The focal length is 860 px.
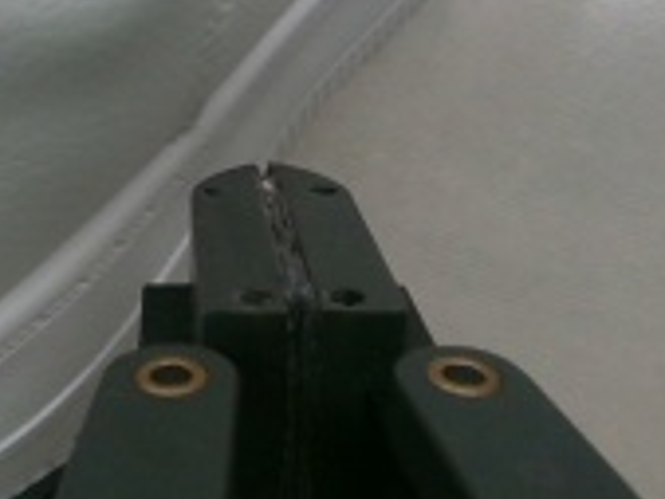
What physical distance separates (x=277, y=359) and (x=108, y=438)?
0.020 metres

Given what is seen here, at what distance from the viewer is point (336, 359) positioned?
0.080 m

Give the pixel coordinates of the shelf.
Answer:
(635, 72)

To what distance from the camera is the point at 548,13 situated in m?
0.205

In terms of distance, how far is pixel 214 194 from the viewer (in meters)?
0.106

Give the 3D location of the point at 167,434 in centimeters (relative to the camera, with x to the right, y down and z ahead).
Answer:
(-1.3, 1.4, 6.4)

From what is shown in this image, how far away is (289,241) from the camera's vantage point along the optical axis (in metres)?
0.093

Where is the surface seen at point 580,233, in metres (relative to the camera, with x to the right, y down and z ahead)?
(0.046, -0.003, 0.172)

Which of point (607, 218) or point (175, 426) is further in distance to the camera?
point (607, 218)

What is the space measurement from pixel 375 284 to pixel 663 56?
0.137 metres

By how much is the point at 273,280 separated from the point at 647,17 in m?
0.152

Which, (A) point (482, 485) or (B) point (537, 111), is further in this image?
(B) point (537, 111)

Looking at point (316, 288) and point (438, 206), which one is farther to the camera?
point (438, 206)

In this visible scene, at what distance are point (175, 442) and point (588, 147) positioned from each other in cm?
13.9

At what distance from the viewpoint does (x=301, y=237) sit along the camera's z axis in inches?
3.63

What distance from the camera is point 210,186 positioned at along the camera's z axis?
109 millimetres

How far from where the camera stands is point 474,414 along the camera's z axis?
2.76 inches

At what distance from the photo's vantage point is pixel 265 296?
81 mm
